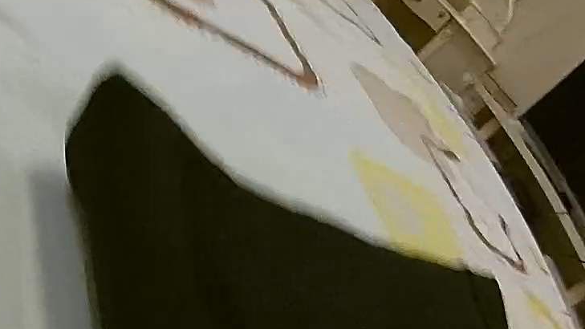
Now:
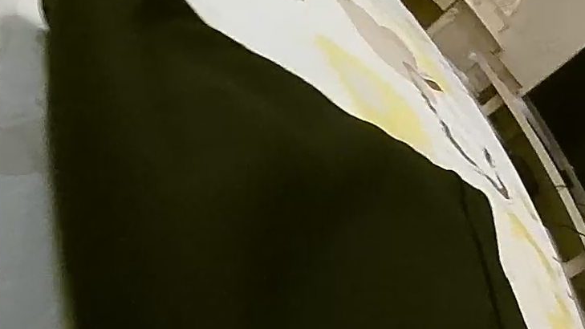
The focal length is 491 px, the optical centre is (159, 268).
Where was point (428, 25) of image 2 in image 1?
[422, 49]
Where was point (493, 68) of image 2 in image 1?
[488, 89]
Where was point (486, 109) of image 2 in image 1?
[484, 136]
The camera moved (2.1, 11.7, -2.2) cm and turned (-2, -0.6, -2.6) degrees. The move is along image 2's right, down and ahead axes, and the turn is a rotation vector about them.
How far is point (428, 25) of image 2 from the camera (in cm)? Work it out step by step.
In image 1: (422, 49)
Lens distortion: too large to triangulate
Depth by eye ≈ 203.4 cm
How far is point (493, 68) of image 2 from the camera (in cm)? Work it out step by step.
In image 1: (488, 89)
Lens distortion: too large to triangulate
Depth by eye ≈ 181.4 cm
